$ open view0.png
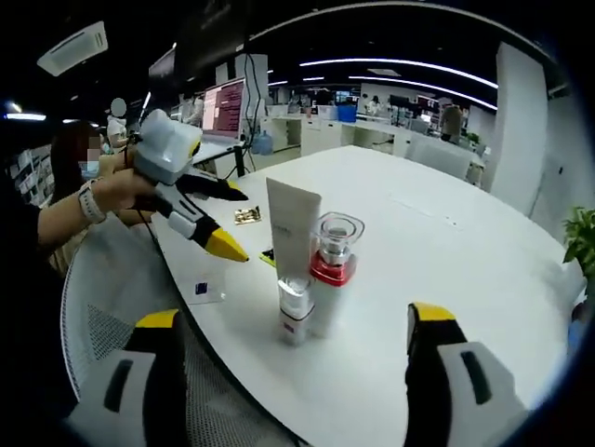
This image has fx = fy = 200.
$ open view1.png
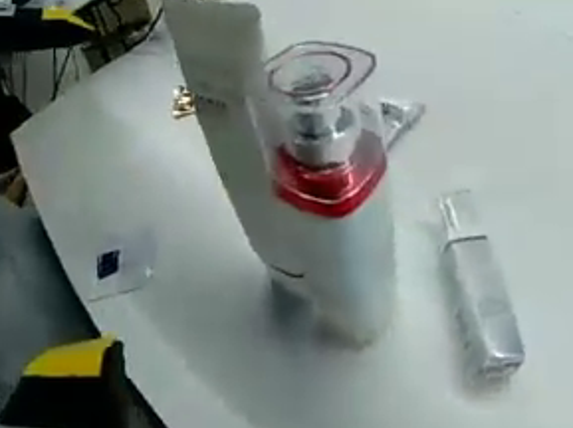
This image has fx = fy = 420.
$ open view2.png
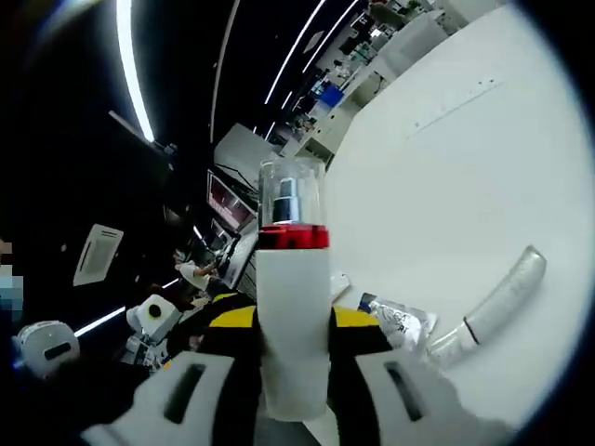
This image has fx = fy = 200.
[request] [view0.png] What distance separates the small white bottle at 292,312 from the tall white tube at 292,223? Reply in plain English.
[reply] Straight line: 81 millimetres.
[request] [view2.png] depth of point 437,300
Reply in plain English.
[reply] The camera is 147 millimetres from point 437,300.
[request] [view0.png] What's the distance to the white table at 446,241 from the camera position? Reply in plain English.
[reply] It's roughly 364 millimetres from the lens.
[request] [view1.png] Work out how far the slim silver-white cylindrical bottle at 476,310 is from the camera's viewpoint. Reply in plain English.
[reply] Close to 196 millimetres.
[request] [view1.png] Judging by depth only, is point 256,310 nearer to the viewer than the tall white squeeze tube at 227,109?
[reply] No.
